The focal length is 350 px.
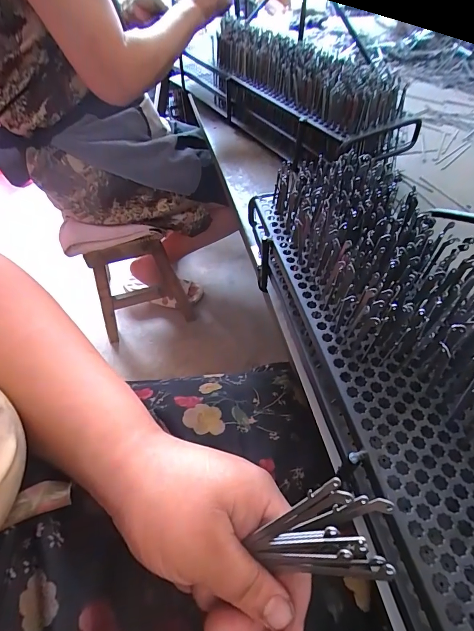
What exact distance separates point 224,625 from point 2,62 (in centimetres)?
74.6

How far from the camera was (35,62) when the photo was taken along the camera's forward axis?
0.565 metres

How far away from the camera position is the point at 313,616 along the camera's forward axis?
0.297 meters

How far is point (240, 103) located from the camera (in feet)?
2.180

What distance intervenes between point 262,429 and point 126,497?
182 mm

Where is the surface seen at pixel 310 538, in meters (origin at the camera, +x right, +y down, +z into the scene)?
(0.036, 0.109, 0.170)

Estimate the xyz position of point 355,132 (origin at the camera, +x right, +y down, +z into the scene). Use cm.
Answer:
(16.3, -25.1, 47.8)

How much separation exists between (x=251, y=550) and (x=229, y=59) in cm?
80.9

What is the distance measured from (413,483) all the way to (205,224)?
735 millimetres

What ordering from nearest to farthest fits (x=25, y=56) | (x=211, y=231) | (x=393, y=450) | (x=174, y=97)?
(x=393, y=450), (x=25, y=56), (x=211, y=231), (x=174, y=97)

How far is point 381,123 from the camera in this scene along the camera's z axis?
0.494 metres

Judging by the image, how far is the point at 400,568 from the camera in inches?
8.10

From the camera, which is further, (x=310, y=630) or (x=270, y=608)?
(x=310, y=630)

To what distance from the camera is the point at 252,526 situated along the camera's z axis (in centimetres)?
17.7

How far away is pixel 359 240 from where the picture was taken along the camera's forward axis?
283 mm

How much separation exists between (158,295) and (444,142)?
0.714 metres

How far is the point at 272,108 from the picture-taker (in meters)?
0.592

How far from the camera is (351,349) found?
0.864 ft

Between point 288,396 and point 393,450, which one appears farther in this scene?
point 288,396

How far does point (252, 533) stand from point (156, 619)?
0.076 m

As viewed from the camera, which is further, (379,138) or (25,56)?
(25,56)

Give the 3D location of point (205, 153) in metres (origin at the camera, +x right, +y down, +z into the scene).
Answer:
(-0.073, -0.376, 0.808)

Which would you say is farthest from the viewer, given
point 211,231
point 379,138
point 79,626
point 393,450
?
point 211,231
